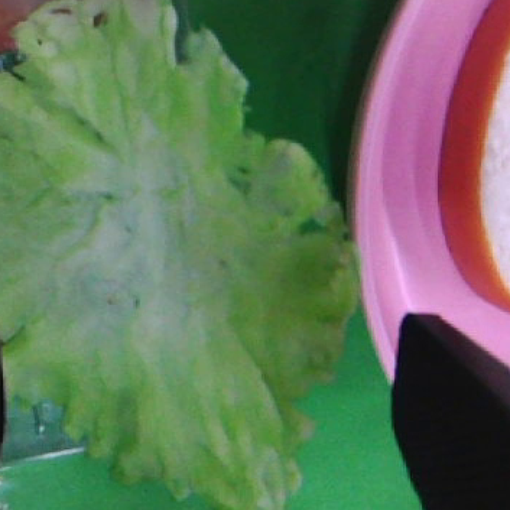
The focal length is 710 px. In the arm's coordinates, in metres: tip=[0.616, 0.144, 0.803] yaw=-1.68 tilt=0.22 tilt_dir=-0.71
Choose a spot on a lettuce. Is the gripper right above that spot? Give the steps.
Lettuce: at (129, 301)
Spot straight below the gripper: (177, 311)
Offset right in the picture ≈ -0.009 m
Offset up in the picture ≈ -0.005 m
Picture right, in the arm's axes = (cos(yaw), sin(yaw)) = (cos(-1.68), sin(-1.68)) = (-0.109, -0.994)
Picture up, in the arm's axes = (-sin(yaw), cos(yaw)) = (0.994, -0.109)
Move = offset right · picture right + offset up · picture up = -0.009 · (-0.109, -0.994) + (-0.005) · (0.994, -0.109) = (-0.004, 0.009) m
Goal = tip + move = (0.616, 0.144) + (-0.004, 0.009) = (0.612, 0.153) m
Length of the move = √((-0.004)² + 0.009²) = 0.010 m
Lined up (within 0.02 m)? 0.010 < 0.02, so yes
